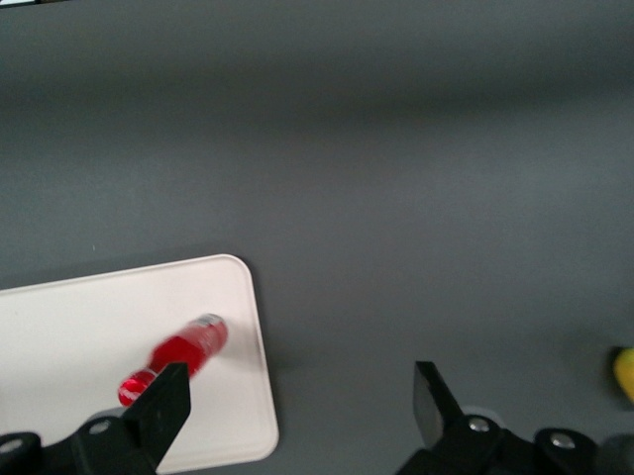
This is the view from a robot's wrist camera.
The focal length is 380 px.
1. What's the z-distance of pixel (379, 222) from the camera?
0.488 meters or so.
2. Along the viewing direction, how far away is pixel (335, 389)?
Close to 0.492 meters.
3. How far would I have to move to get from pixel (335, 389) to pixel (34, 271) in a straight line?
Looks like 0.421 meters.
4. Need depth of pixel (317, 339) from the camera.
Somewhere near 0.491 meters.
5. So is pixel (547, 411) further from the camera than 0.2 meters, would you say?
Yep.
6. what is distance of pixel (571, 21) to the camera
Its depth is about 0.482 meters.
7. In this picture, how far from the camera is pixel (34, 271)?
The depth is 0.493 meters.
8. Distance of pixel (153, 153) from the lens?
It's roughly 0.489 meters from the lens.
